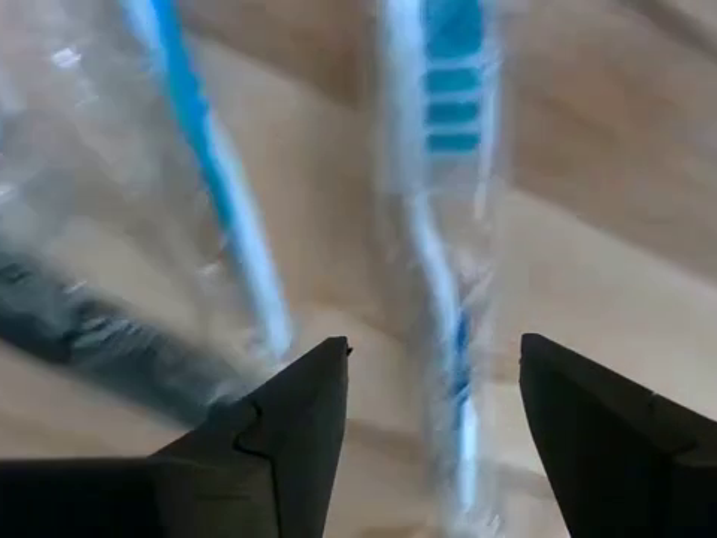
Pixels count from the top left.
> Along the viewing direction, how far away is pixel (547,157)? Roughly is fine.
Maybe 4 inches.
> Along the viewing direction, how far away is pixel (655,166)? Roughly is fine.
Maybe 4 inches.
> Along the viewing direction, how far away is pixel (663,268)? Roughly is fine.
Maybe 4 inches.
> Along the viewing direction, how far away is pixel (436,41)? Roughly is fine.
Maybe 3 inches.
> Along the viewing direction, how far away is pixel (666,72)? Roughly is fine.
Maybe 4 inches.
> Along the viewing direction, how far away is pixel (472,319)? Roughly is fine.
Maybe 5 inches.
